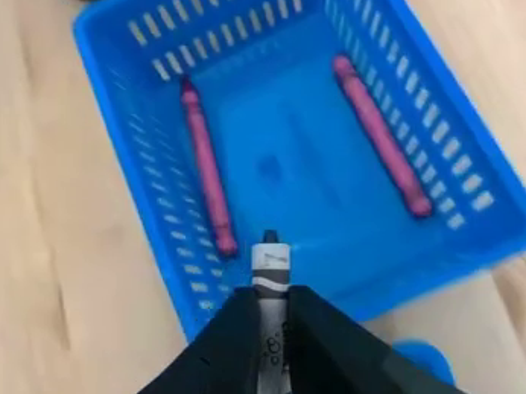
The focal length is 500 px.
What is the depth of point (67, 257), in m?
0.238
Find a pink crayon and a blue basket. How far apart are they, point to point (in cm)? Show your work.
Pink crayon: at (358, 93), depth: about 21.4 cm
Blue basket: at (242, 19), depth: about 22.2 cm
Gap in the image plane: about 6.1 cm
Depth gap = 22.2 - 21.4 = 0.8 cm
Straight-line distance = sqrt(gap in the image plane^2 + depth gap^2) = sqrt(6.1^2 + 0.8^2) = 6.2 cm
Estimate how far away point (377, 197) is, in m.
0.208
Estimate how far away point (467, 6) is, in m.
0.219
